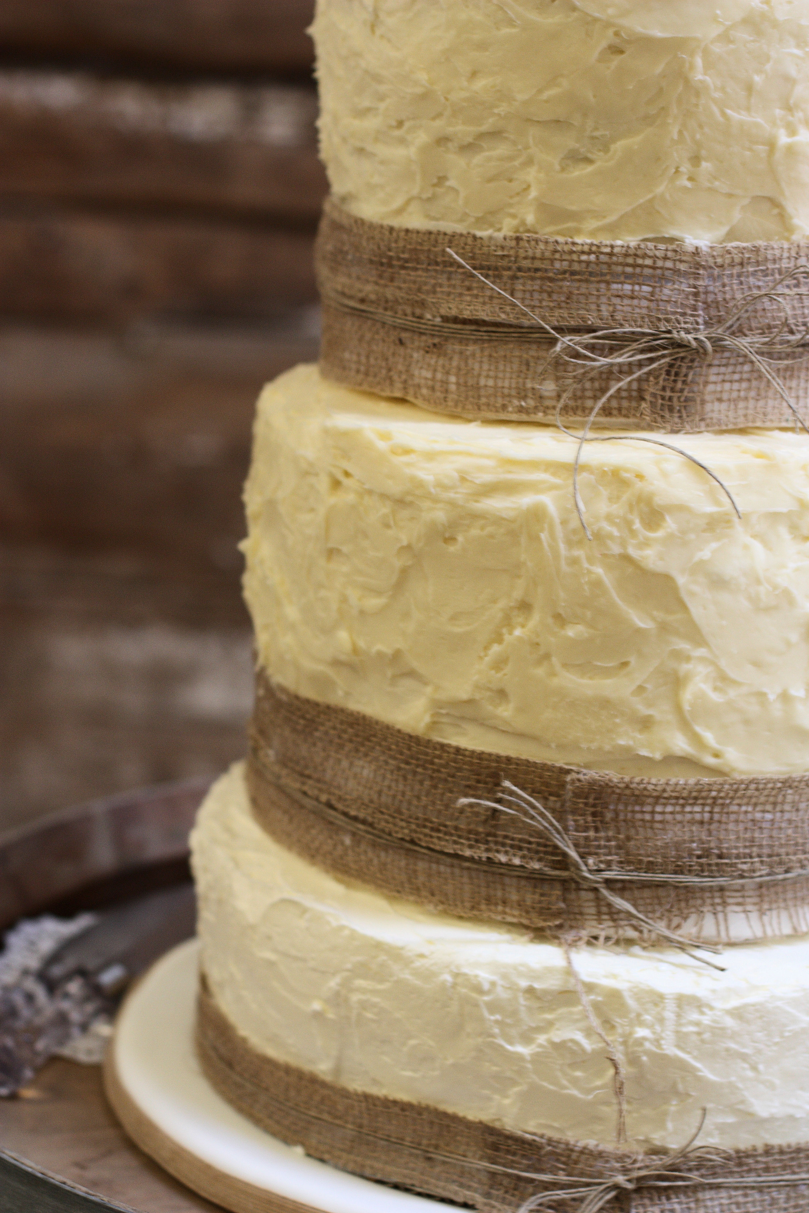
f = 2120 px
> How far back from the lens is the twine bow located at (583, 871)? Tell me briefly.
64.1cm or so.
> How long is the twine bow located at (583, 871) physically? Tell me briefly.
About 9.5cm.
